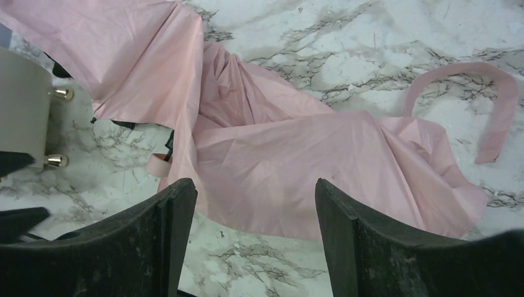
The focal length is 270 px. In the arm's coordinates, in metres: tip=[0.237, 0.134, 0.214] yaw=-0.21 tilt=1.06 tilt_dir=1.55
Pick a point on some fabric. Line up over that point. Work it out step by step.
Fabric: pixel (262, 140)
Going straight down, the gripper lands at: (289, 187)
Offset right in the picture ≈ -0.018 m
Offset up in the picture ≈ 0.038 m
Picture right, in the arm's axes = (cos(yaw), sin(yaw)) = (cos(-0.21), sin(-0.21)) = (0.978, -0.208)
Picture up, in the arm's axes = (-sin(yaw), cos(yaw)) = (0.208, 0.978)
Move = offset right × picture right + offset up × picture up = -0.018 × (0.978, -0.208) + 0.038 × (0.208, 0.978) = (-0.010, 0.041) m
Target = tip + move = (0.237, 0.134) + (-0.010, 0.041) = (0.227, 0.175) m
Length of the move = √((-0.010)² + 0.041²) = 0.042 m
Already lined up (within 0.02 m)? 0.042 ≥ 0.02, so no
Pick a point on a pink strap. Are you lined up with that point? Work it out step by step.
Pink strap: pixel (494, 138)
Going straight down, the gripper lands at: (289, 187)
Offset right in the picture ≈ 0.187 m
Offset up in the picture ≈ 0.046 m
Picture right, in the arm's axes = (cos(yaw), sin(yaw)) = (cos(-0.21), sin(-0.21)) = (0.978, -0.208)
Picture up, in the arm's axes = (-sin(yaw), cos(yaw)) = (0.208, 0.978)
Move = offset right × picture right + offset up × picture up = 0.187 × (0.978, -0.208) + 0.046 × (0.208, 0.978) = (0.192, 0.006) m
Target = tip + move = (0.237, 0.134) + (0.192, 0.006) = (0.429, 0.140) m
Length of the move = √(0.192² + 0.006²) = 0.192 m
Lined up (within 0.02 m)? 0.192 ≥ 0.02, so no
